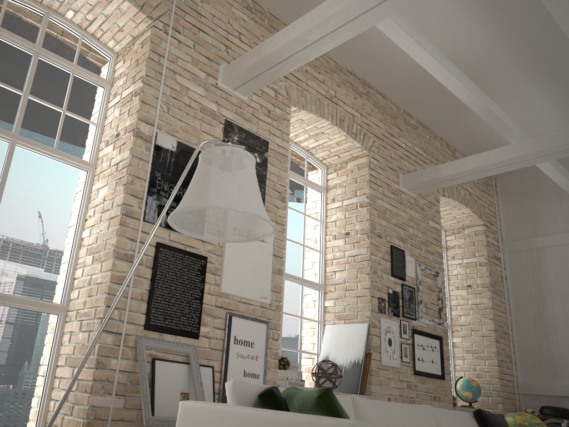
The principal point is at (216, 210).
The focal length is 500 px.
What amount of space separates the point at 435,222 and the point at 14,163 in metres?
5.60

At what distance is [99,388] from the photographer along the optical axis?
335cm

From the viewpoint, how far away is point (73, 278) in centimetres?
408

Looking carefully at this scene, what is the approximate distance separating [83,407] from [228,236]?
1860 millimetres

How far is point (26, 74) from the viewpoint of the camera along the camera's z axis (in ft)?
13.9

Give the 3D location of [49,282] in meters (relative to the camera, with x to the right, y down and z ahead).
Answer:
(-1.34, 0.58, 3.99)

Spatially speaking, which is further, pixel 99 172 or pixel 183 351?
pixel 99 172

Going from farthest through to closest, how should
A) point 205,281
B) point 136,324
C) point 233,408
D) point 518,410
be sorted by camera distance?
point 518,410 > point 205,281 > point 136,324 > point 233,408

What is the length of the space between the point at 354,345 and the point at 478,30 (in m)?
3.76

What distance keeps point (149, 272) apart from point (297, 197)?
2950 mm

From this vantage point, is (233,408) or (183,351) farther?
(183,351)

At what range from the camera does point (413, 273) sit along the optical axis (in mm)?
6278

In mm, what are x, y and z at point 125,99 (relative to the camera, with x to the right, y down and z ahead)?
(-798, -975, 4348)

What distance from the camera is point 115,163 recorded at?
162 inches

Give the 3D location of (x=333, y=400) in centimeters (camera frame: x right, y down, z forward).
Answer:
(48, 77, 201)

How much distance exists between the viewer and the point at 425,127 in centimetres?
741

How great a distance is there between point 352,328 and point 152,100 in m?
3.37

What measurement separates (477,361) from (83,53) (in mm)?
7041

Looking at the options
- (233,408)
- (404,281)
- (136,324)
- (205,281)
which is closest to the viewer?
(233,408)

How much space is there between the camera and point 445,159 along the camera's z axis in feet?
25.0

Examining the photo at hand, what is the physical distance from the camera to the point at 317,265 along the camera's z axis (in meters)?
6.20

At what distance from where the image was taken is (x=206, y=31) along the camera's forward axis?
477cm

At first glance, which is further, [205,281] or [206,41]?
[206,41]
